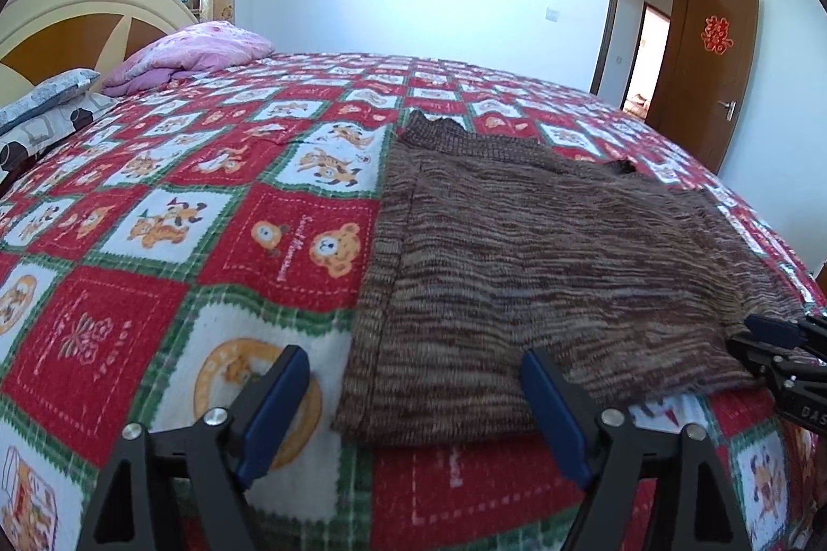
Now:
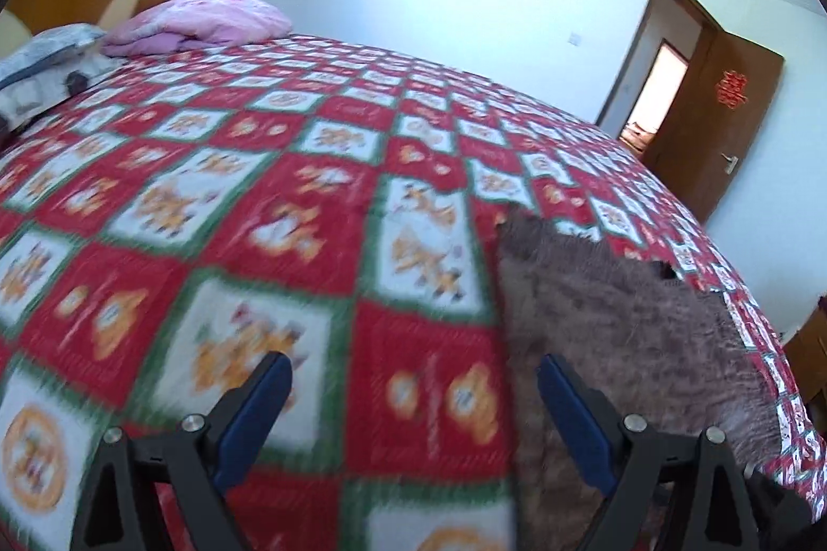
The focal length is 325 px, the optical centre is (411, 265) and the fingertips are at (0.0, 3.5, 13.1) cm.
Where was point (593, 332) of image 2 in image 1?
[493, 193]
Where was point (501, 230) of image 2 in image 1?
[402, 134]
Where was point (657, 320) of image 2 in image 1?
[595, 191]
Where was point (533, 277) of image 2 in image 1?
[425, 157]
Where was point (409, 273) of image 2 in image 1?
[308, 170]
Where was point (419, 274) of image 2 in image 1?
[318, 171]
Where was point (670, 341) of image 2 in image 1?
[613, 207]
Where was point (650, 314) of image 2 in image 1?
[584, 186]
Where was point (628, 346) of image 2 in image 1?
[546, 206]
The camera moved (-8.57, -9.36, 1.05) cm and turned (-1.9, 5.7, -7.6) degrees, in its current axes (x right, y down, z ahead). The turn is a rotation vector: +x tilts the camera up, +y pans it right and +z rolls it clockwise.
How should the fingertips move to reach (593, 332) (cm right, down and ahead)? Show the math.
Same point in image 1: (493, 193)
Lens distortion: too large to triangulate
Depth ~ 19.5 cm
Right of the camera ~ 12.5 cm
Down from the camera ~ 4.6 cm
From the fingertips = (right, down, depth) - fingertips = (12.5, 4.6, 19.5) - (0.0, 3.5, 13.1) = (12.5, 1.1, 6.4) cm
Would closing now pinch that exact spot? no
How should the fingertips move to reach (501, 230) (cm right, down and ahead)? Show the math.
Same point in image 1: (402, 134)
Lens distortion: small
With the camera's turn undone = (402, 134) rotated by (1.9, -5.7, 7.6) degrees = (388, 118)
Disparity in x = 388 - 501 = -113 px
Pixels from centre = 388 - 411 = -23 px
Depth = (focal length * move right - pixels from centre * move ahead) / disparity = (325 * (-8.57) - (-23) * 1.05) / (-113) = (-2785.25 - (-24.15)) / (-113) = -2761.1 / (-113) = 24.4 cm
Right of the camera ~ 7.0 cm
Down from the camera ~ -2.7 cm
From the fingertips = (right, down, depth) - fingertips = (7.0, -2.7, 24.4) - (0.0, 3.5, 13.1) = (7.0, -6.2, 11.3) cm
Would closing now pinch that exact spot? no
